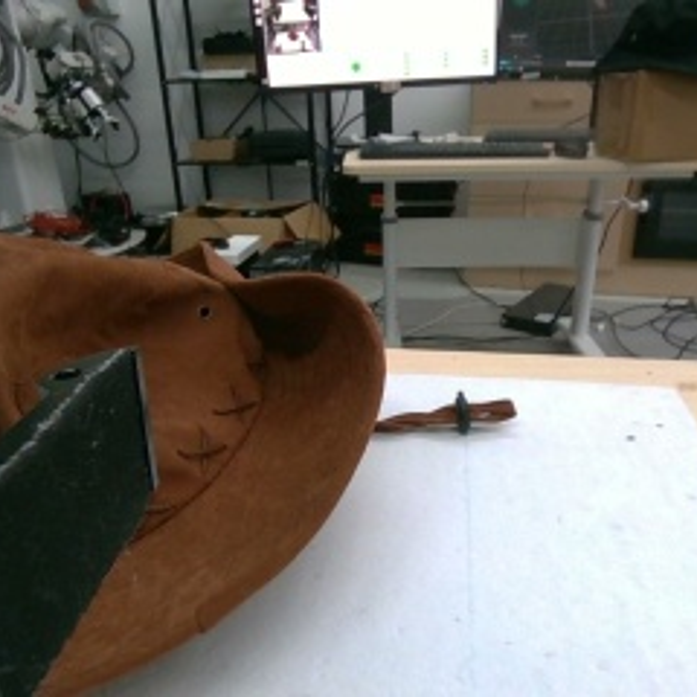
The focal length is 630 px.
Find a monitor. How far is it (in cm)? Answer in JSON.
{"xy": [378, 36], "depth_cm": 161.5}
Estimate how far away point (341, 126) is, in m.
3.224
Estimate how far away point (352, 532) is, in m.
0.263
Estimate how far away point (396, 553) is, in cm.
25.0
